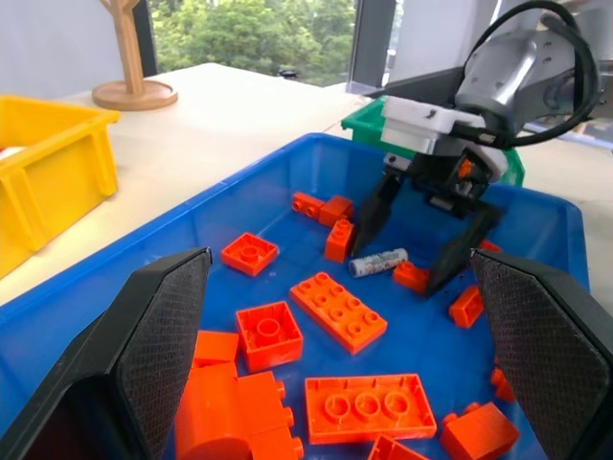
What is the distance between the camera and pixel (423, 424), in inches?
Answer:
7.0 in
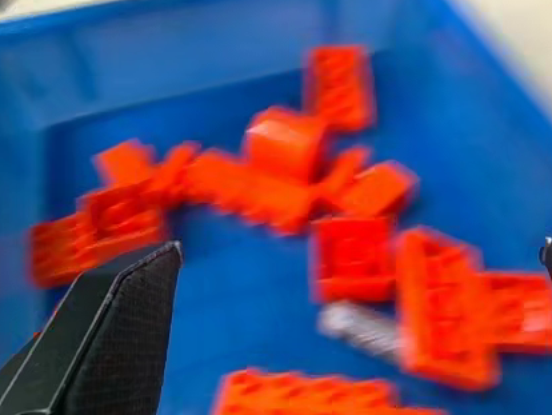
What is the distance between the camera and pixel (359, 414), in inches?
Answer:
6.8 in
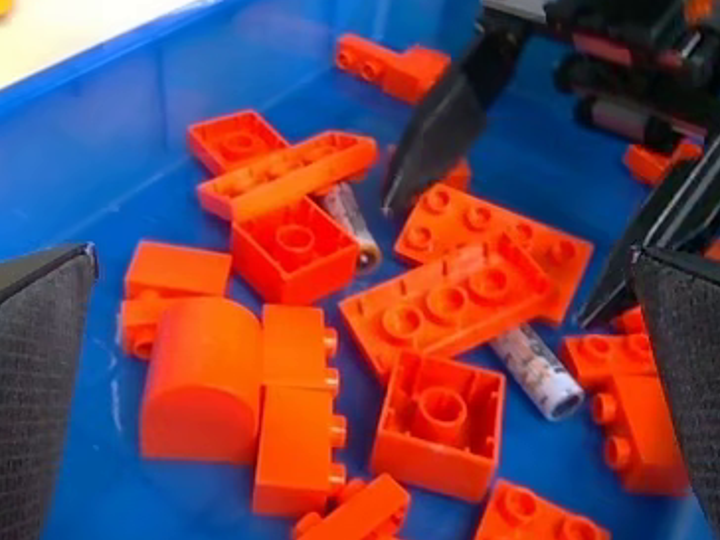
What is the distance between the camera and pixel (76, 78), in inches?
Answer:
9.1 in
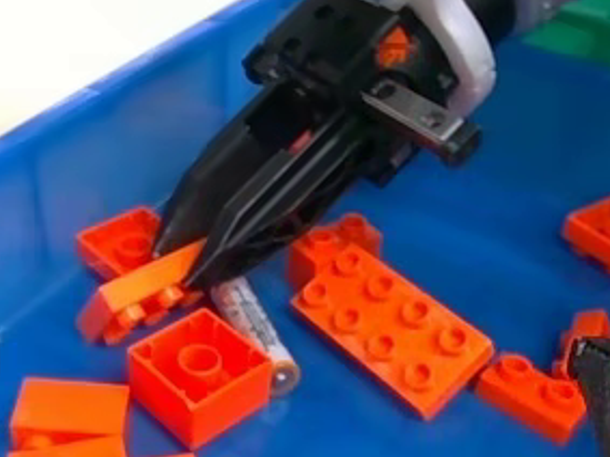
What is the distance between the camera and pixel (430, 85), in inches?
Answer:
10.4 in
